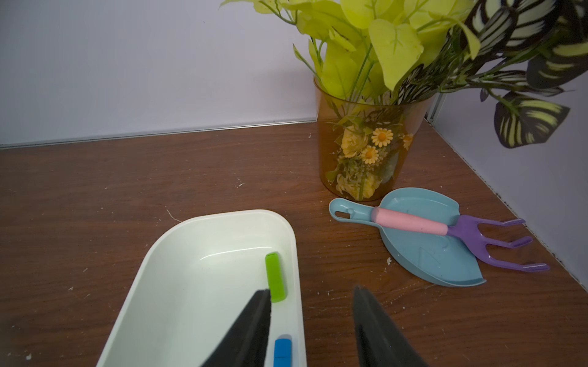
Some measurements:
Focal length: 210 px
left or right the green usb flash drive @ 276,281: Left
the pink-handled purple fork @ 460,231 distance along gripper axis: 176mm
